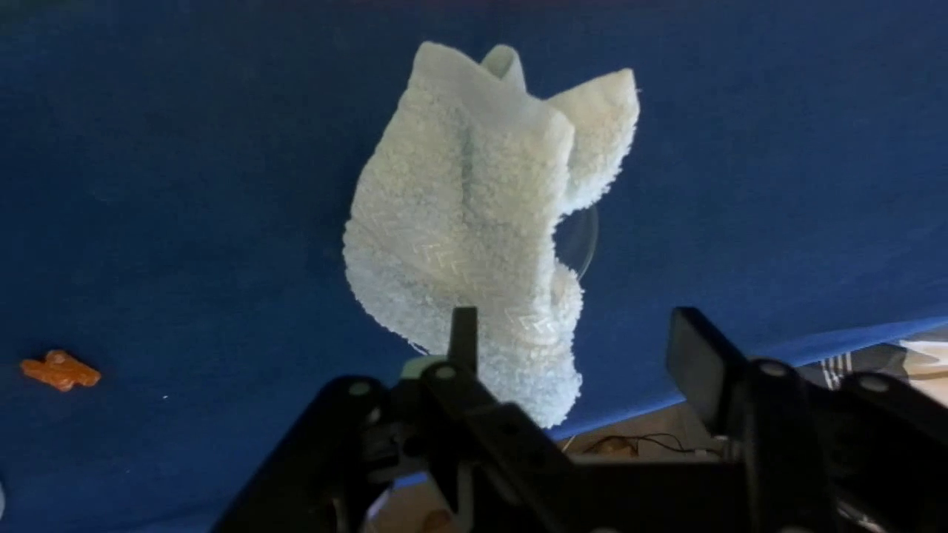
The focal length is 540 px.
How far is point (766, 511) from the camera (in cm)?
7.3
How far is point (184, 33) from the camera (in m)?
0.274
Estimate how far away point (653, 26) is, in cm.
28.7
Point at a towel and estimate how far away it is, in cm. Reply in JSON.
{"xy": [495, 160], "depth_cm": 16.8}
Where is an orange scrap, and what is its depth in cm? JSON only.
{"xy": [61, 371], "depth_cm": 32.0}
